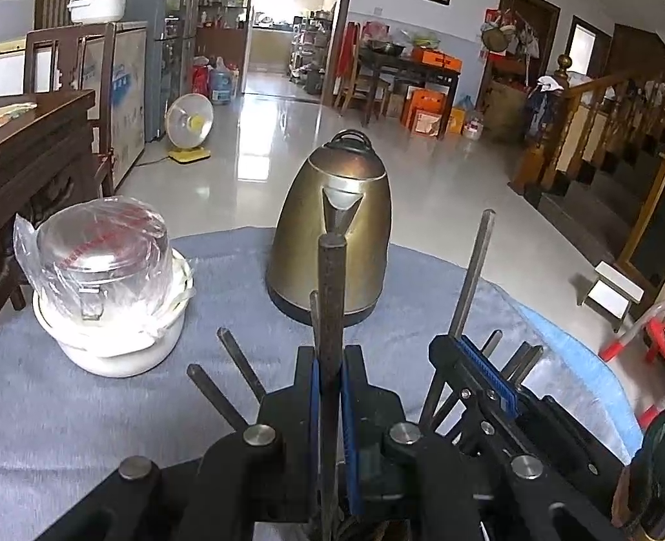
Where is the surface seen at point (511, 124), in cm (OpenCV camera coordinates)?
(214.0, -171.5, 415.5)

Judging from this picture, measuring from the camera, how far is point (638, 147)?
8.653 feet

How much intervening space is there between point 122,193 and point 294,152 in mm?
1332

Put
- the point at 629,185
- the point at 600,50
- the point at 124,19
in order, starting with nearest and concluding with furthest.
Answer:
the point at 124,19 < the point at 629,185 < the point at 600,50

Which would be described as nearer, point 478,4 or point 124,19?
point 124,19

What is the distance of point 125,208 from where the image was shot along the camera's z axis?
0.37m

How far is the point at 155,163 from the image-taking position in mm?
2299

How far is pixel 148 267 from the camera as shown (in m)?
0.33

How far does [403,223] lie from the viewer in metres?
2.18

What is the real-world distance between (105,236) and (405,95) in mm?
4315

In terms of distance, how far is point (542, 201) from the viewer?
9.009ft

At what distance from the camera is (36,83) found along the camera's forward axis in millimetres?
1036

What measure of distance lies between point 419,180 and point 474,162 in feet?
3.49

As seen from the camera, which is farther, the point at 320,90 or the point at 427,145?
the point at 320,90

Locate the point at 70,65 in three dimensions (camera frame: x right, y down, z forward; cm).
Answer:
(-92.9, -71.8, 103.8)

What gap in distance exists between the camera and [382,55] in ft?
11.66

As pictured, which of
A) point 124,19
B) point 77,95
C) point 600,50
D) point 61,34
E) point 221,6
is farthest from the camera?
point 600,50

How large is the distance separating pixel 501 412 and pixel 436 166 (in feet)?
10.58

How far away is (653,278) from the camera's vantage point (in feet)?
5.67

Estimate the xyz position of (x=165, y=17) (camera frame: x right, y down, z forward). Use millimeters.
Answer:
(-1133, -1718, 2123)

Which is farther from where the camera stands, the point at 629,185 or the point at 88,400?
the point at 629,185

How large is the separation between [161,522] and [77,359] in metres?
0.37

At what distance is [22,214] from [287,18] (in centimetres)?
447.4
